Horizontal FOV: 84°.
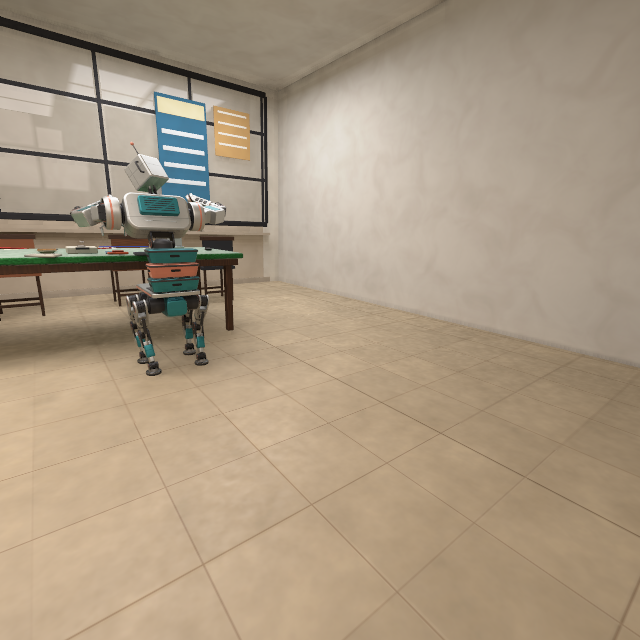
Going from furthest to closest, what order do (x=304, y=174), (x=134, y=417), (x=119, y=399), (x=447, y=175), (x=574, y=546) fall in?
(x=304, y=174) → (x=447, y=175) → (x=119, y=399) → (x=134, y=417) → (x=574, y=546)

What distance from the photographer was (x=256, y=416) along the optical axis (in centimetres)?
187.3

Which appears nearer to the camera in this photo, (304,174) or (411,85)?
(411,85)

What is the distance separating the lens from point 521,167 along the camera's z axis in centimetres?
318.9

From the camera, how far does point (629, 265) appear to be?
2.691 meters

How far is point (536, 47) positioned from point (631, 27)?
645 millimetres

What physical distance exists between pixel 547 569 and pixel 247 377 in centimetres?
178.3

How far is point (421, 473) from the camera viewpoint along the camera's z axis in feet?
4.804

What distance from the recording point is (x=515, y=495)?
135.5 cm

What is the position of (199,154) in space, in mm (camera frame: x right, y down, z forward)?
(-1829, -2512, 5367)

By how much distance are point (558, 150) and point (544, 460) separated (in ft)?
8.715

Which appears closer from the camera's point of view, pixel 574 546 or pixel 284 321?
pixel 574 546

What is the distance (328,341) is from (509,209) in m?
2.105

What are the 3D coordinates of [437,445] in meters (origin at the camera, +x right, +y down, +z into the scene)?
(0.552, 0.589, 1.660)

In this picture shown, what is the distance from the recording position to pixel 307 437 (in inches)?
66.79

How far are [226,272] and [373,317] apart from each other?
174.4 centimetres

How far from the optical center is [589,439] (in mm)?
1742

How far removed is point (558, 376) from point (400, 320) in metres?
1.713

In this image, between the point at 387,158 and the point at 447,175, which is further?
the point at 387,158

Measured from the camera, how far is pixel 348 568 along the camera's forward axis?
1044 millimetres

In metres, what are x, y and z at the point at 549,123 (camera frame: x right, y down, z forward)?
(1.932, -1.655, 2.977)

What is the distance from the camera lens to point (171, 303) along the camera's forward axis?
227.8 cm

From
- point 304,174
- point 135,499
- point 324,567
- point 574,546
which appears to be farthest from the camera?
point 304,174
